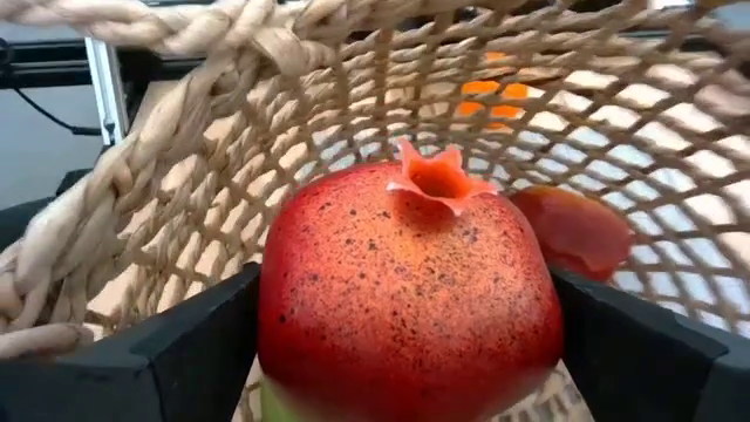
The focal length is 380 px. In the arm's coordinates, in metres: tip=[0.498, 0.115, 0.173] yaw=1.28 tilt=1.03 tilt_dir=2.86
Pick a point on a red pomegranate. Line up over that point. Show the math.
Red pomegranate: pixel (409, 294)
Going straight down, the gripper lands at: (408, 277)
Offset right in the image ≈ -0.003 m
Offset up in the image ≈ -0.020 m
Image right, in the arm's axes = (cos(yaw), sin(yaw)) = (cos(1.28), sin(1.28)) = (0.287, 0.958)
Image up, in the arm's axes = (-sin(yaw), cos(yaw)) = (-0.958, 0.287)
Move = offset right × image right + offset up × image up = -0.003 × (0.287, 0.958) + (-0.020) × (-0.958, 0.287) = (0.018, -0.009) m
Goal = tip + move = (0.498, 0.115) + (0.018, -0.009) = (0.516, 0.106) m
Length of the move = √(0.018² + (-0.009)²) = 0.02012 m
Already lined up (within 0.02 m)? 0.02012 ≥ 0.02, so no
